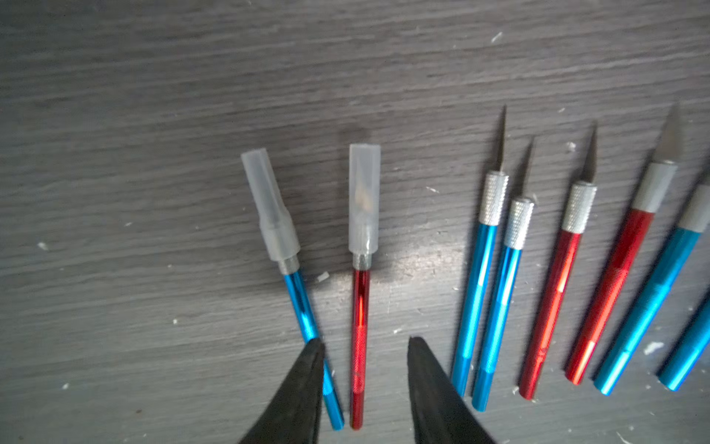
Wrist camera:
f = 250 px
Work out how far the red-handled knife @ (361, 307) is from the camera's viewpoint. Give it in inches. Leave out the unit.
4.4
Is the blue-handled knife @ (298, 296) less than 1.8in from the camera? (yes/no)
No
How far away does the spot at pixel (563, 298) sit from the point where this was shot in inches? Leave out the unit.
5.0
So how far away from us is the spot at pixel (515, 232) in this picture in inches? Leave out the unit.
4.2
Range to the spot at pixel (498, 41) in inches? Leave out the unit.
3.6
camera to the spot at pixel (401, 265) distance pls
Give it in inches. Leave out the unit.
4.5
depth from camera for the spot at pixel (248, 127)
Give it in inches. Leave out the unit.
3.6
